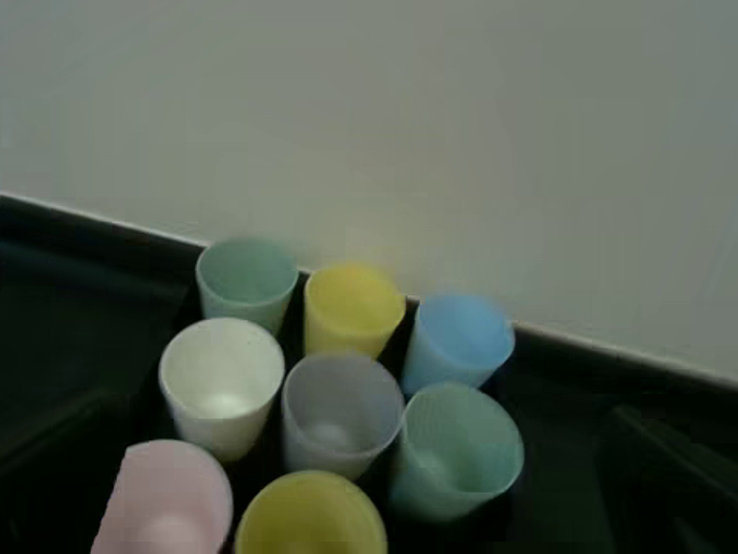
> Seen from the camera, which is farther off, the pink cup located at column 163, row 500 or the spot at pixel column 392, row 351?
I think the spot at pixel column 392, row 351.
